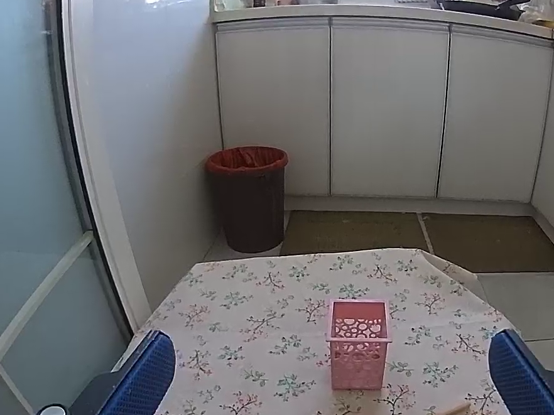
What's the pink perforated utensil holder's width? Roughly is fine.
3 inches
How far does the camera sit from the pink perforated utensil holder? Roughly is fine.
20 inches
